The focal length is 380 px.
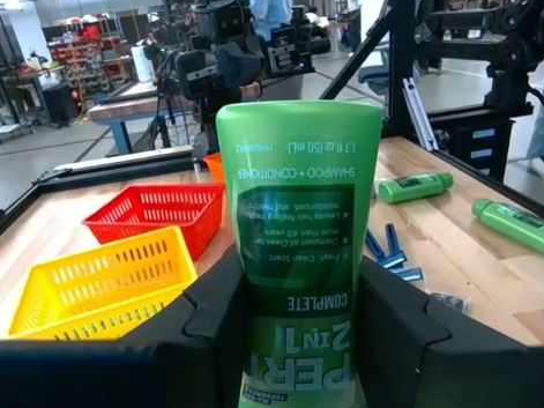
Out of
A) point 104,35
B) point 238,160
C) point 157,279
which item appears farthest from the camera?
point 104,35

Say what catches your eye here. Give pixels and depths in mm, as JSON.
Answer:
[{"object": "green shampoo bottle", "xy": [298, 237], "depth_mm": 82}]

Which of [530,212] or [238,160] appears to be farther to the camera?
[530,212]

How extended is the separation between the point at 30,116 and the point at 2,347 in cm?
554.5

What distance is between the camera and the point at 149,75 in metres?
2.168

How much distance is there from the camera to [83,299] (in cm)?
38.7

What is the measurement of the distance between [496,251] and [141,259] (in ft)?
1.236

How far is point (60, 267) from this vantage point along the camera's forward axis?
37.1cm

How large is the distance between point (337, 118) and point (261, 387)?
0.064m

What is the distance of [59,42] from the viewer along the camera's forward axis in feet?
13.750

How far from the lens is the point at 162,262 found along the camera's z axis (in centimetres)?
41.1

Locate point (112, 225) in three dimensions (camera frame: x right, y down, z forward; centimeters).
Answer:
(-19.0, 2.6, 43.8)

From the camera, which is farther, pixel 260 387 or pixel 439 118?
pixel 439 118

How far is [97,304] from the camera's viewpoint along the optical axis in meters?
0.389

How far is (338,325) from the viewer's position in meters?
0.085

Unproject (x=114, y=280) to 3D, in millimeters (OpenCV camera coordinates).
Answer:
(-169, 82, 395)

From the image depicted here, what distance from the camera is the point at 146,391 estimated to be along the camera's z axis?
3.5 centimetres

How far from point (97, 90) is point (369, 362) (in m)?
5.099
